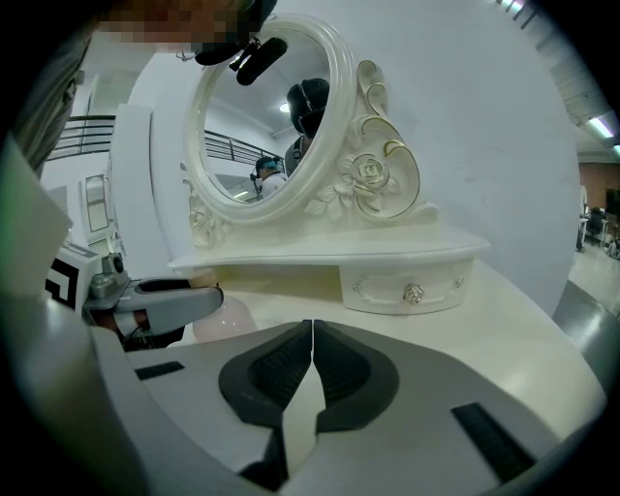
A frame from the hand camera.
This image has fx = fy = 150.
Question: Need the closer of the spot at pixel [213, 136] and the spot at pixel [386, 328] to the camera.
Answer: The spot at pixel [386, 328]

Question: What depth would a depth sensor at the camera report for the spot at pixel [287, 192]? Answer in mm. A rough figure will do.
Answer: 276 mm

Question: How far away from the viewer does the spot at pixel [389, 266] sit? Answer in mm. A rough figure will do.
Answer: 146 mm

